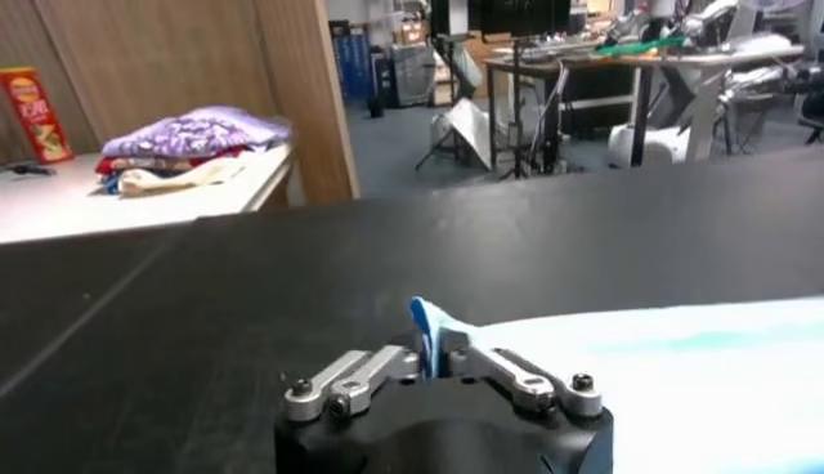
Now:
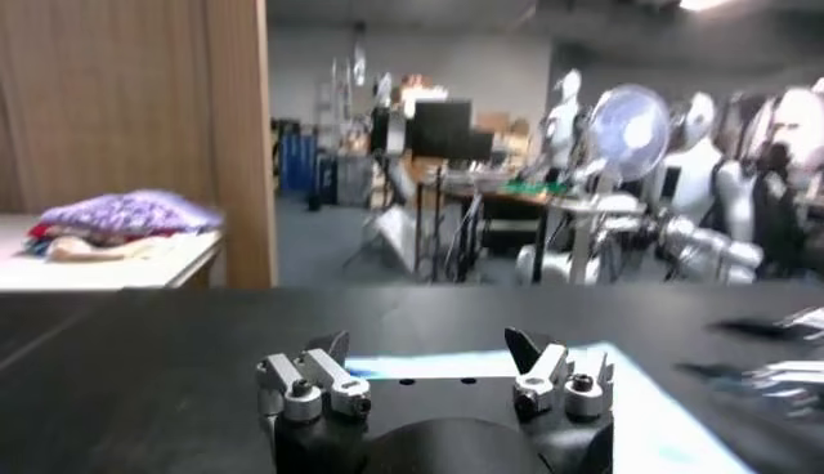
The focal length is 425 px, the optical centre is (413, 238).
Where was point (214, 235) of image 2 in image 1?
[284, 149]
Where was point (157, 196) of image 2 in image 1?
[216, 112]
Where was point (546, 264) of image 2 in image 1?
[648, 141]
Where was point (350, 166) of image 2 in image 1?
[408, 62]
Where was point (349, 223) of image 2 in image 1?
[415, 124]
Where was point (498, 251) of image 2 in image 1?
[583, 137]
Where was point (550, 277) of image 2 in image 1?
[653, 156]
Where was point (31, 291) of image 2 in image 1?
[106, 232]
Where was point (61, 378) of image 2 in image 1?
[139, 338]
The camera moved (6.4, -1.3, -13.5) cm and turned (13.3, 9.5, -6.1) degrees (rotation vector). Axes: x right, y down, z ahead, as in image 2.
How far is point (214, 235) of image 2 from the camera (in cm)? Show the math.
Same point in image 1: (284, 149)
Lens distortion: small
Corrected for the turn = (284, 149) rotated by (-13.3, -9.5, 6.1) degrees = (212, 229)
Parallax in y = 229 − 235 = -6 px, too small to triangulate
Depth ≈ 98.4 cm
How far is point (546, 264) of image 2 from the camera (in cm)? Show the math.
Same point in image 1: (648, 141)
Lens distortion: small
Corrected for the turn = (648, 141) rotated by (-13.3, -9.5, 6.1) degrees = (563, 264)
Parallax in x = 563 − 546 = 17 px
Pixels from centre = 563 − 413 = 150 px
Depth = (focal length × move right − pixels from centre × move ahead) ÷ parallax = (425 × 6.4 − 150 × (-13.5)) ÷ 17 = (2720 − (-2025)) ÷ 17 = 4745 ÷ 17 = 279.1 cm
